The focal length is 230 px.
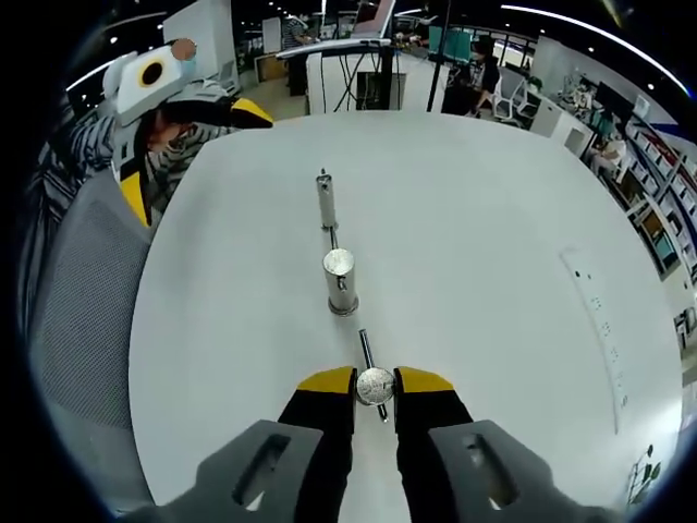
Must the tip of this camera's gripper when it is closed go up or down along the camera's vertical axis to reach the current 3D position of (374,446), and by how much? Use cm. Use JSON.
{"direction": "down", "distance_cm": 7.5}

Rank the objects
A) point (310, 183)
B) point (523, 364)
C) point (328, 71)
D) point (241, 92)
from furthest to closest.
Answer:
1. point (241, 92)
2. point (328, 71)
3. point (310, 183)
4. point (523, 364)

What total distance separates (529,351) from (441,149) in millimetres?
344

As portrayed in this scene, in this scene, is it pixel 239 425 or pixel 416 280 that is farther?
pixel 416 280

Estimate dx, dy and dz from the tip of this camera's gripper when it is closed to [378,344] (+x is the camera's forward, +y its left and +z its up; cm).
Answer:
(5.5, -0.9, -0.2)

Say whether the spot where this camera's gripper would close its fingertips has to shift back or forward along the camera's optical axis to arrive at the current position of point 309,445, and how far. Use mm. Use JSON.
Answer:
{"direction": "back", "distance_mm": 78}

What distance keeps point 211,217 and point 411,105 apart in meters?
1.98

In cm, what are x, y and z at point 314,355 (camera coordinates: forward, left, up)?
(17.4, 3.9, -7.2)

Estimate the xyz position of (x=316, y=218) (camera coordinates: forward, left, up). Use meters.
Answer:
(0.253, 0.052, 0.054)

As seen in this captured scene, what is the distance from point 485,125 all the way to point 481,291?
51.5cm

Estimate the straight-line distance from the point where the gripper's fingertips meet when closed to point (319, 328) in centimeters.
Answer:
7.4

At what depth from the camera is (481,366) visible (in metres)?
0.17

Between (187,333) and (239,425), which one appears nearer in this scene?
(239,425)

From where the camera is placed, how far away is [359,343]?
0.18 metres

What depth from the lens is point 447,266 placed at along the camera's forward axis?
22.4 cm

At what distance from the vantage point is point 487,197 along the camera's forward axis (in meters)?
0.29

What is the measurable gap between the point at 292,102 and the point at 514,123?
3084mm

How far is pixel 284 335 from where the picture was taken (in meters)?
0.18

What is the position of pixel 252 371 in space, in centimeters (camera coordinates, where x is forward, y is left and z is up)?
(16.3, 9.3, -8.7)

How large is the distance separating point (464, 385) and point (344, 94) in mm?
1947

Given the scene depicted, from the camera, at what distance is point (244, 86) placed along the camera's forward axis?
3.31m

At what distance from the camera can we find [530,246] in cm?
24.4

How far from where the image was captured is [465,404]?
0.15 meters

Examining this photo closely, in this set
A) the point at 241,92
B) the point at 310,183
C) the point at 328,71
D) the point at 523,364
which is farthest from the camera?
the point at 241,92

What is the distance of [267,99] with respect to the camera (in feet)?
8.41

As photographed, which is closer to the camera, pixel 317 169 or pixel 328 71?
pixel 317 169

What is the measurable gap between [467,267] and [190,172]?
484 mm
